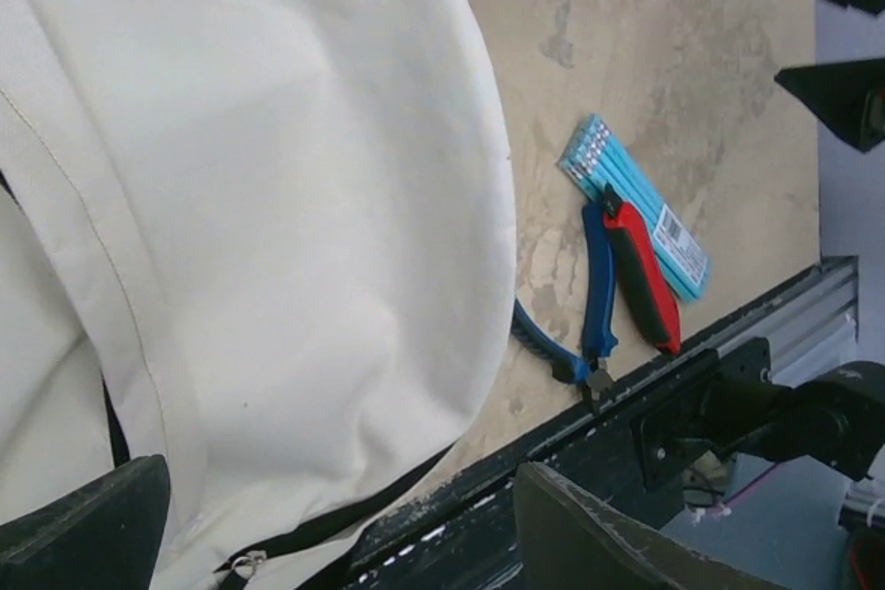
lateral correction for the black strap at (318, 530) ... Left.
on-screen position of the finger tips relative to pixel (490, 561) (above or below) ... Above.
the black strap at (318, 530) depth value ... 321 millimetres.
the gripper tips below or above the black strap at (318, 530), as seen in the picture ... Above.
